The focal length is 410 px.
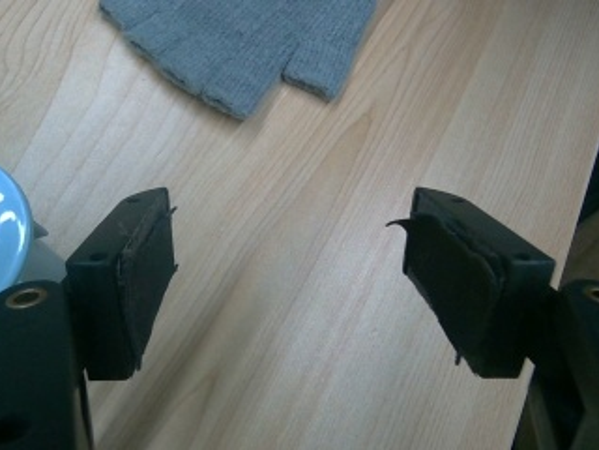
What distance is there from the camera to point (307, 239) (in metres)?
0.181

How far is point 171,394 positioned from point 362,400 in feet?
0.250

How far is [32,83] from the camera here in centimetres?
16.9

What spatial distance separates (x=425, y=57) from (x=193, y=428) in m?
0.214

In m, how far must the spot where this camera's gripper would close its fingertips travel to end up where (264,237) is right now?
0.070

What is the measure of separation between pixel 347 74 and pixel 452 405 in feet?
0.526

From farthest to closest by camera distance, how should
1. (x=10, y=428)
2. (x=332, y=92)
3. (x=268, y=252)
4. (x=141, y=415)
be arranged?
(x=332, y=92) → (x=268, y=252) → (x=141, y=415) → (x=10, y=428)

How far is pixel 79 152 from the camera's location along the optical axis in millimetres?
166

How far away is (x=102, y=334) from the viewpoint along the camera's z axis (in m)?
0.072

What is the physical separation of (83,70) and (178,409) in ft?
0.499

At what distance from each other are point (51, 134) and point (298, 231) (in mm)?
115

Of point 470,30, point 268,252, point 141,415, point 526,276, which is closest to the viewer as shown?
point 526,276

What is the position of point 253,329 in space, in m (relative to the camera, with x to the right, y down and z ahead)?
(-0.019, 0.042, 0.164)

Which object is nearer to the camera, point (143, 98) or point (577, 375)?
point (577, 375)

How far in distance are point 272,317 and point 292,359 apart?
1.8 cm

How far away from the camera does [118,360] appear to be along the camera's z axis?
0.242ft

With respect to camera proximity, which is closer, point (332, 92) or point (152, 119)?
point (152, 119)

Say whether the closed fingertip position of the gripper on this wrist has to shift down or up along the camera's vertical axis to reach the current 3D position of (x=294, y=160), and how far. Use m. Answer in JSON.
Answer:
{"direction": "up", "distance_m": 0.025}

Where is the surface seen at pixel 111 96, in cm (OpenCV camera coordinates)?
(-8.5, -5.8, 17.6)

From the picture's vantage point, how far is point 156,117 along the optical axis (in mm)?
179

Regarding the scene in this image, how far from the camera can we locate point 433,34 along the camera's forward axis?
23.4cm

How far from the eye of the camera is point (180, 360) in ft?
0.503

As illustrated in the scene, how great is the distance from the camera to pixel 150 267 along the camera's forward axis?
0.282 ft

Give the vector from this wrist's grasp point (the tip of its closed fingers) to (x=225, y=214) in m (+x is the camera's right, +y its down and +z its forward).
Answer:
(-0.027, 0.000, 0.066)

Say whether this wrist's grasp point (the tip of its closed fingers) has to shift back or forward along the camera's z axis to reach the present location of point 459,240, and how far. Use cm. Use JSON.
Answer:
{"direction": "back", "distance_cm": 1.9}

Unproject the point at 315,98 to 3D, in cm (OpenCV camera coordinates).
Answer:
(0.7, -6.2, 20.2)

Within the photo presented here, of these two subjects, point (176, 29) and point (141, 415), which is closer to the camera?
point (141, 415)
